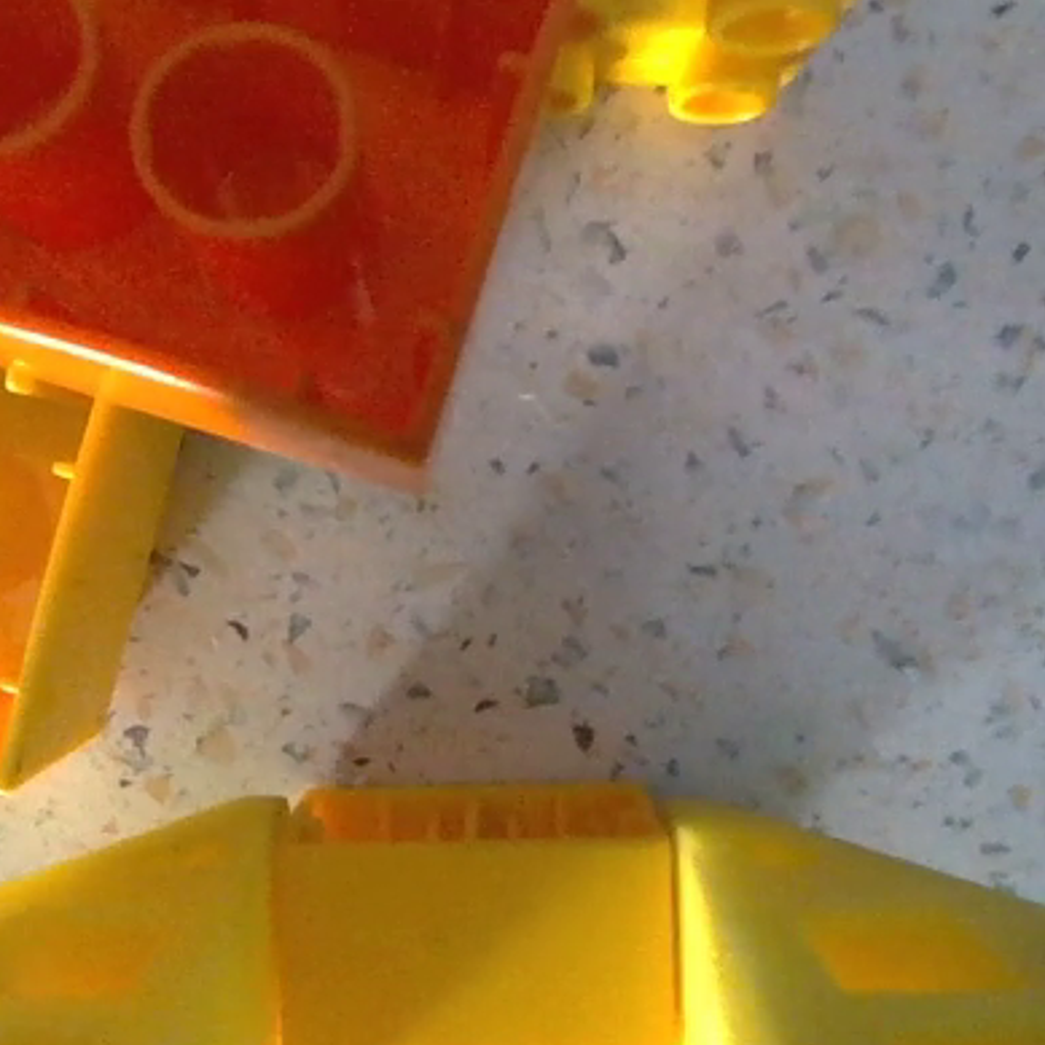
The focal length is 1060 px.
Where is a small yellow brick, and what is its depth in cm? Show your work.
Pixel: (479, 930)
Edge pixels: (280, 935), (678, 928)
Apparent span = √((678 - 280)² + (935 - 928)²) = 398 px
Physical span ≈ 3.0 cm
Distance = focal length × physical span / apparent span = 1060 × 3.0 / 398 = 8.0 cm
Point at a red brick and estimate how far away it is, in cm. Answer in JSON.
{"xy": [108, 130], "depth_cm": 6.6}
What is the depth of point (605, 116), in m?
0.10
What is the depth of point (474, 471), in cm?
9.8
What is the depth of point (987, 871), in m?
0.10
